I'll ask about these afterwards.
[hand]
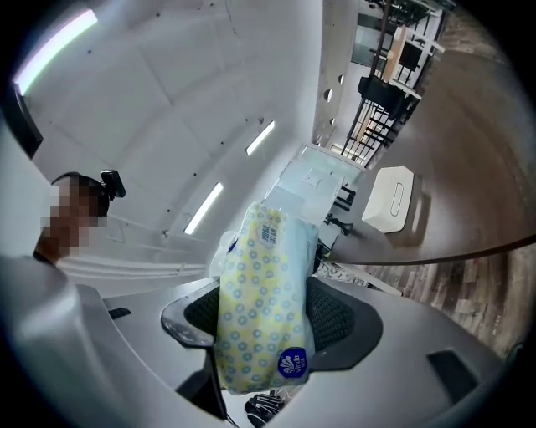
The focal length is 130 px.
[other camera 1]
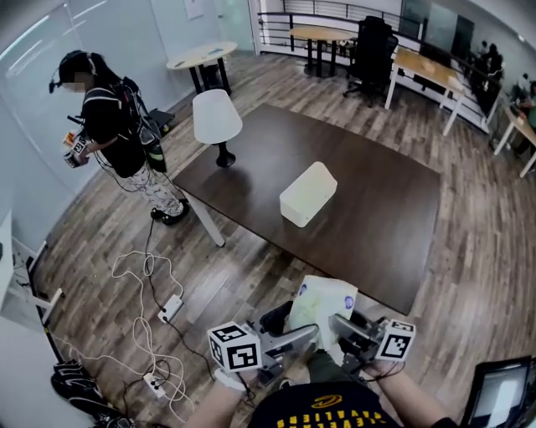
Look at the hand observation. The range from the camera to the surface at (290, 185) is 3.53 m.
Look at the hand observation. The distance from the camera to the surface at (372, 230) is 0.48 m.
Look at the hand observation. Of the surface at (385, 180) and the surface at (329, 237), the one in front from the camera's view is the surface at (385, 180).
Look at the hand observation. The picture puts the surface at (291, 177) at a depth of 3.61 m.
